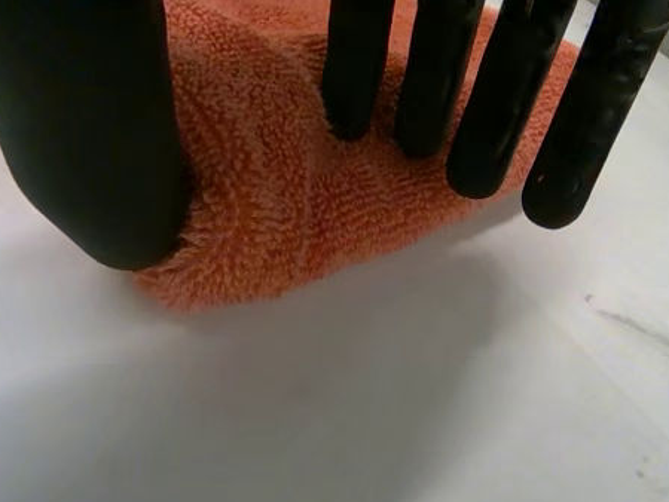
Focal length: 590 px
Would the surface at (417,366) be more than 300 mm from the camera in this shot?
no
dist the surface at (0,201) to the surface at (525,43)? [mm] Answer in a sentence.
The distance separating the surface at (0,201) and the surface at (525,43) is roughly 119 mm.
Depth of the surface at (470,476) from the viewer? [mm] Answer in a sentence.
The surface at (470,476) has a depth from the camera of 120 mm.
In this photo, does the surface at (326,287) lie less than 300 mm from the point the shot was taken from?
yes
distance the surface at (326,287) and the surface at (662,379)
[mm] Answer in a sentence.
Going straight from the surface at (326,287) to the surface at (662,379) covers 107 mm.
Would the surface at (668,101) be more than 1000 mm from the camera in this shot?
no
What depth does the camera see the surface at (662,379) at? [mm] Answer in a sentence.
Looking through the camera, the surface at (662,379) is about 170 mm away.
The surface at (668,101) from the surface at (470,476), distance? [mm] Answer in a sentence.
The Euclidean distance from the surface at (668,101) to the surface at (470,476) measures 423 mm.
